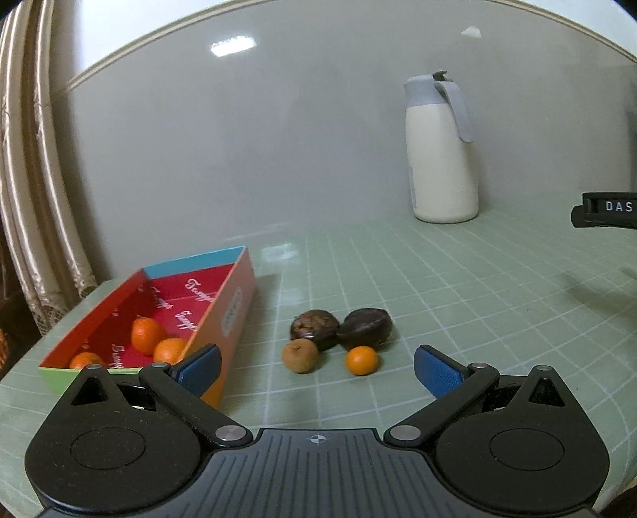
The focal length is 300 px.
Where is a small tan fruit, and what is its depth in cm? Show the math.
Pixel: (301, 356)
Edge pixels: (282, 358), (320, 354)
Apparent size = √((320 - 282)² + (358 - 354)²) = 38 px
Real size ≈ 2.8 cm
Depth = focal length × real size / apparent size = 300 × 2.8 / 38 = 22.1 cm
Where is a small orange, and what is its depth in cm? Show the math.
Pixel: (361, 361)
Edge pixels: (345, 361), (380, 361)
Apparent size = 380 - 345 = 35 px
Real size ≈ 2.5 cm
Depth = focal length × real size / apparent size = 300 × 2.5 / 35 = 21.4 cm
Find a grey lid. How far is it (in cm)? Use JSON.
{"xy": [423, 91], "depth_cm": 39.6}
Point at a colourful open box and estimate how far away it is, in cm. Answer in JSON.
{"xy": [235, 303], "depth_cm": 27.9}
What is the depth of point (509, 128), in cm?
51.0
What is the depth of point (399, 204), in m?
0.582
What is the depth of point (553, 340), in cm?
17.3
